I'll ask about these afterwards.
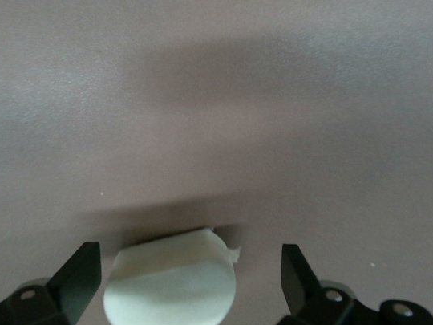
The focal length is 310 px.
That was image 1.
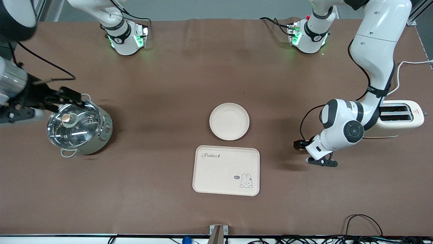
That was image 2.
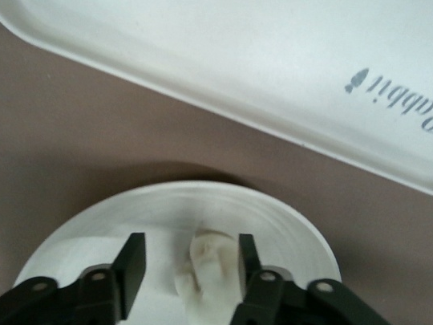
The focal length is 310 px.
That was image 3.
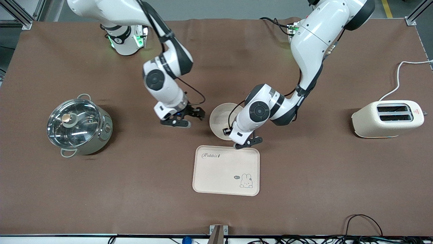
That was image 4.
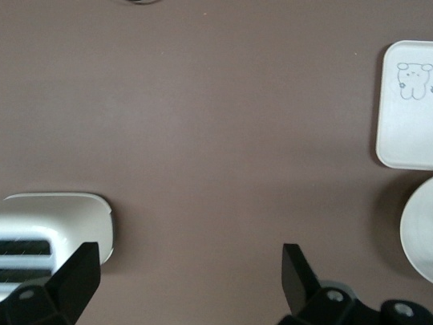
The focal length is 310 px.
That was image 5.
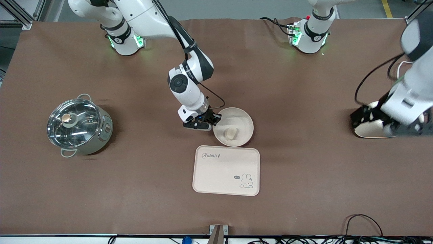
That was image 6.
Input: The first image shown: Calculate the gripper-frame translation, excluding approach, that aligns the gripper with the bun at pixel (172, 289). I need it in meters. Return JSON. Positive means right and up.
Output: {"right_m": -0.007, "up_m": -0.003}
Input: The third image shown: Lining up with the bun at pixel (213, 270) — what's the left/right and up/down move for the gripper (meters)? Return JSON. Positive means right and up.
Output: {"right_m": 0.012, "up_m": -0.004}
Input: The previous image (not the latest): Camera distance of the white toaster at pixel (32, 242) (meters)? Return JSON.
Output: {"value_m": 0.470}
